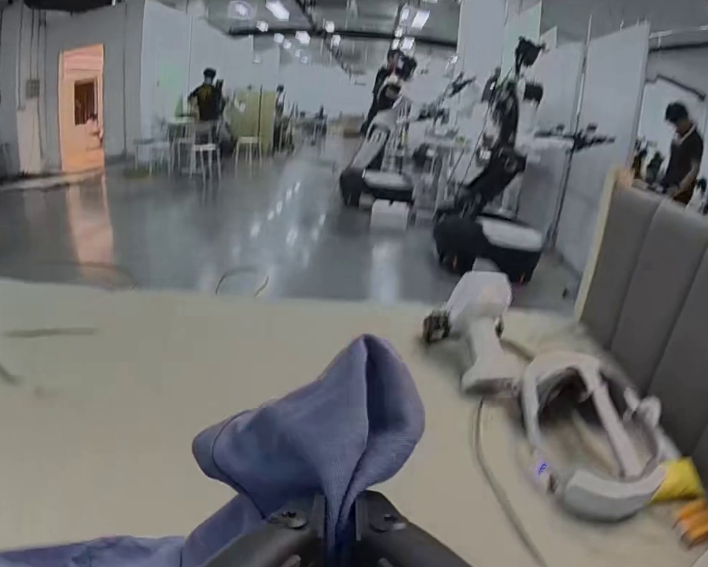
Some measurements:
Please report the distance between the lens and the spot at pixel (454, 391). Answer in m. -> 0.651 metres
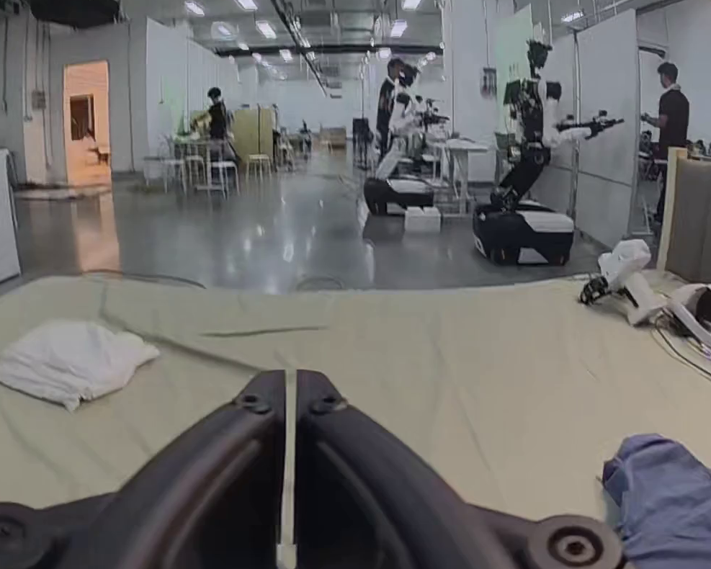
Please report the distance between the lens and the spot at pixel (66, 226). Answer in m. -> 3.435 metres
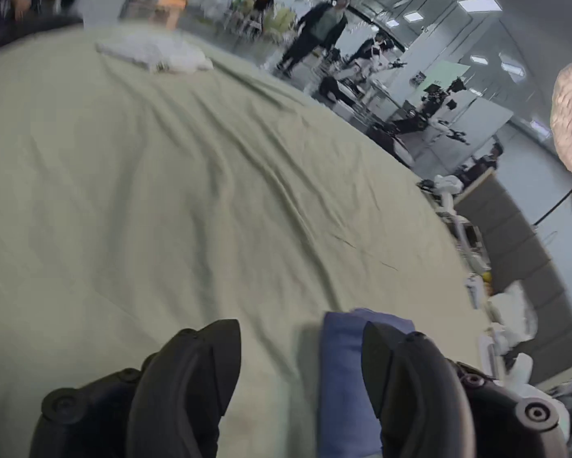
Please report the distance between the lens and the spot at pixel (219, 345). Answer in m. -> 0.091 metres
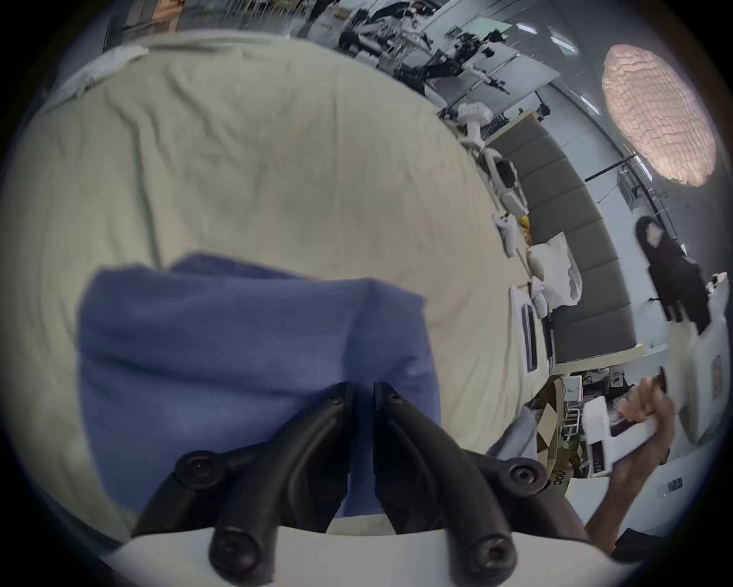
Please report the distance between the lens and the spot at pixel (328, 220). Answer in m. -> 0.193 metres
